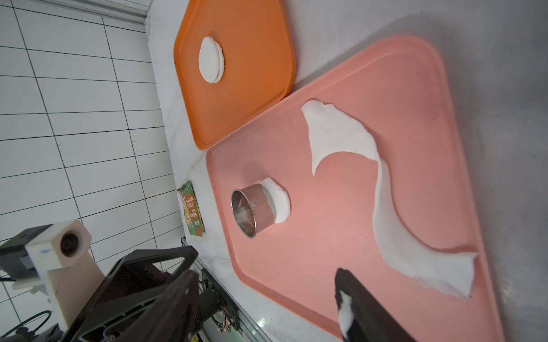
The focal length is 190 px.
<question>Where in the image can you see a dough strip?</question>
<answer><383, 203></answer>
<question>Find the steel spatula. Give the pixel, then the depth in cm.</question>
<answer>not found</answer>
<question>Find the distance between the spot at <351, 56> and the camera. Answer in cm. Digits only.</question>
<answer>16.7</answer>
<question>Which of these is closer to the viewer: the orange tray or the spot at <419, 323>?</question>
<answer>spot at <419, 323></answer>
